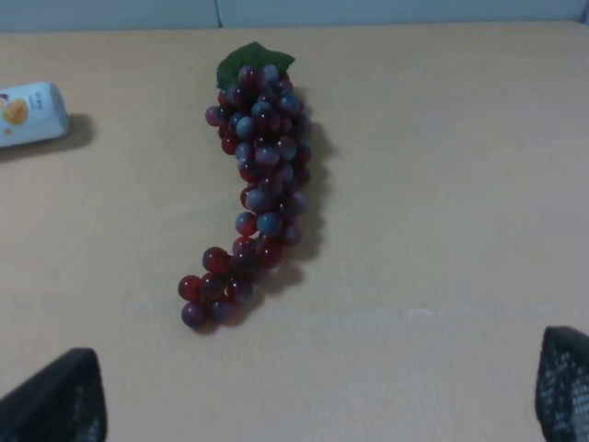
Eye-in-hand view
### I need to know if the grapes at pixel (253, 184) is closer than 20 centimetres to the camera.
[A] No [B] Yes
A

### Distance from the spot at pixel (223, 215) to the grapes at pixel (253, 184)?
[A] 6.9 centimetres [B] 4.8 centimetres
B

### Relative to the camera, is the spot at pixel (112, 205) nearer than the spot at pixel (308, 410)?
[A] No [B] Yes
A

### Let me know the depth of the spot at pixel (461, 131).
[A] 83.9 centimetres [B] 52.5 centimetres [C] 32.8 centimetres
B

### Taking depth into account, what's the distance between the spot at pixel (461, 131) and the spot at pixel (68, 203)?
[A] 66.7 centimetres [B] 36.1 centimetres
B

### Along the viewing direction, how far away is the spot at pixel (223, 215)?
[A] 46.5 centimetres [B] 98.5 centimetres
A

